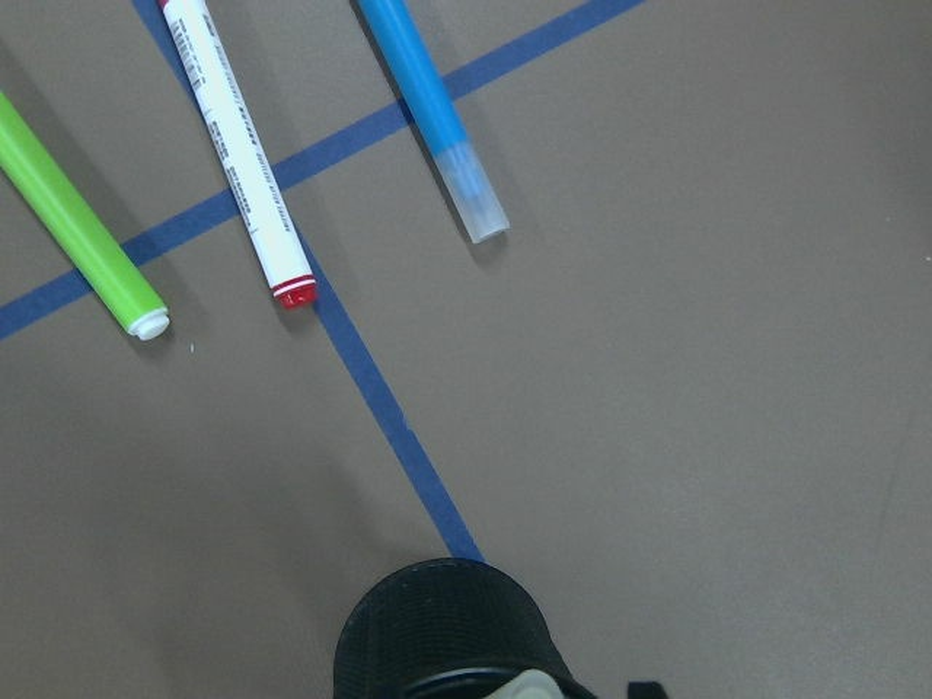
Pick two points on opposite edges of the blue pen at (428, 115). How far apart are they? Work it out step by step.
Physical size ≈ 1.5 cm
Opposite edges: (415, 122), (452, 105)
Apparent size = √((452 - 415)² + (122 - 105)²) = 41 px
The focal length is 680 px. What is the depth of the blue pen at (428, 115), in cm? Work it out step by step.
Distance = focal length · physical size / apparent size = 680 · 1.5 / 41 = 24.9 cm
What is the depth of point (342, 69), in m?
0.253
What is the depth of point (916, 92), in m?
0.281
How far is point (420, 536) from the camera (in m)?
0.255
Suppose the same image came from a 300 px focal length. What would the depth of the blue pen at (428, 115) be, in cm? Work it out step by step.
Distance = focal length · physical size / apparent size = 300 · 1.5 / 41 = 11.0 cm
